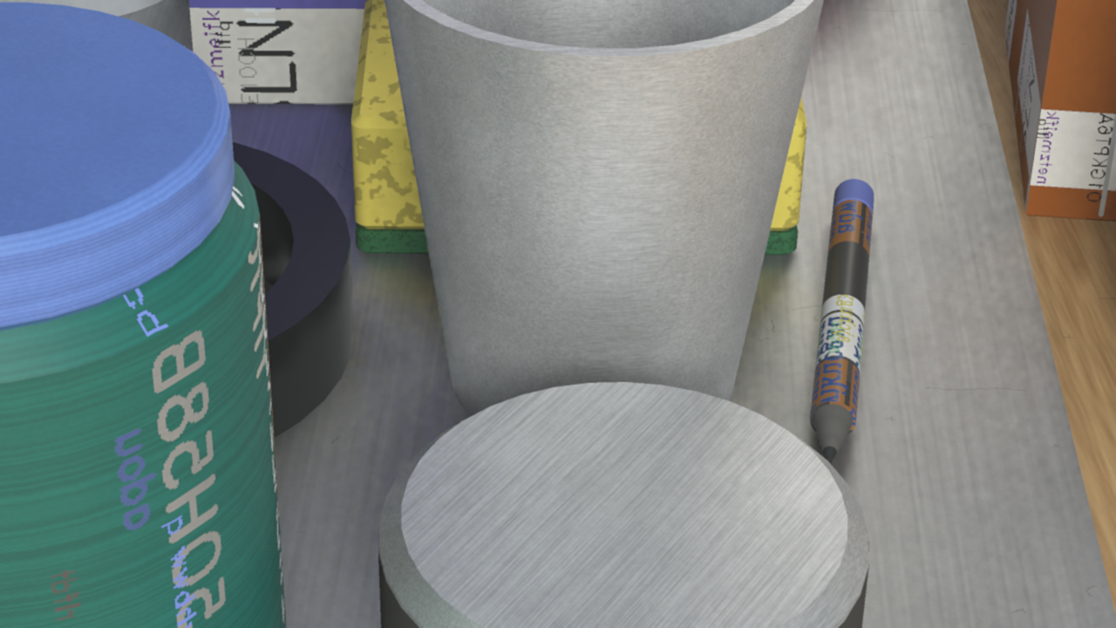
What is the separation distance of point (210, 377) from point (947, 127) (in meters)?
0.294

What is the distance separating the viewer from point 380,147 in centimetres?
52.2

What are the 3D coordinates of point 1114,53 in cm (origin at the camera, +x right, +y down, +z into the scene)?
(12.6, -5.9, 53.4)

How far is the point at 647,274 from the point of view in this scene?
44.4 centimetres

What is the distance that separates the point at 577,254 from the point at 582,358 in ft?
0.085

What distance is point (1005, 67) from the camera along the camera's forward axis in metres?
0.623

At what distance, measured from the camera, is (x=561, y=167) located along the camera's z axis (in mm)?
427

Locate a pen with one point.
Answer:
(842, 317)

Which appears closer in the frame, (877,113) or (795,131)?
(795,131)

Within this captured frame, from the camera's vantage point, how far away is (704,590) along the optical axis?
1.271ft

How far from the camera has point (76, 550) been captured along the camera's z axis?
13.46 inches

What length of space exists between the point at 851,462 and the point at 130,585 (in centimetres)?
17.6

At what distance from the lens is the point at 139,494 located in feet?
1.126

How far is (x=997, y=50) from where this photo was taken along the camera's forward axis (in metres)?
0.632

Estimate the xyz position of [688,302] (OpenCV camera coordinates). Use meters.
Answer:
(0.025, -0.002, 0.453)

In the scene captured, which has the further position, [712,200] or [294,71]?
[294,71]

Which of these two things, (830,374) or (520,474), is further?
(830,374)

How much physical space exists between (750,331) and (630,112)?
108mm
